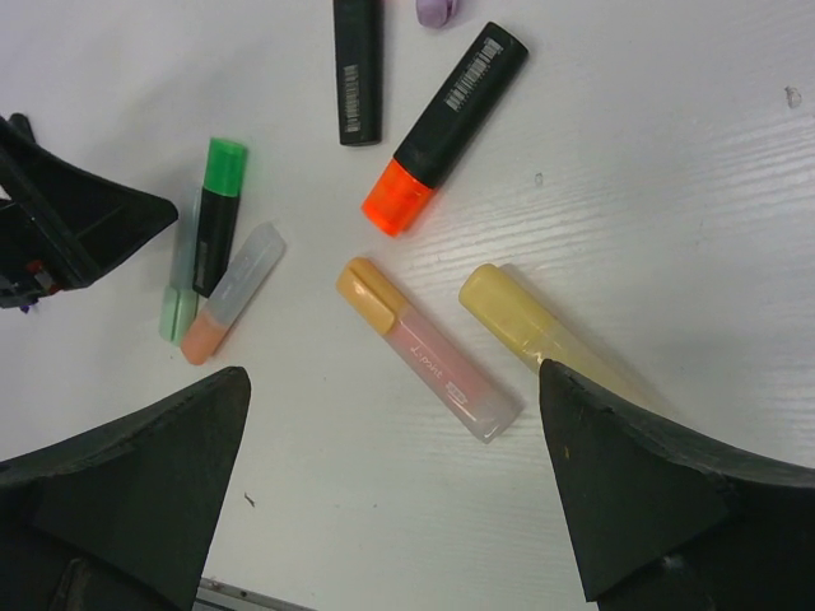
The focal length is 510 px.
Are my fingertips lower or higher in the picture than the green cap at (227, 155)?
lower
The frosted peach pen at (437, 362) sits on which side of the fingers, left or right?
right
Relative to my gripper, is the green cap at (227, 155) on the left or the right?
left
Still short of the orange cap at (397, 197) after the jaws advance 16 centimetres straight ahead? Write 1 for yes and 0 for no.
0
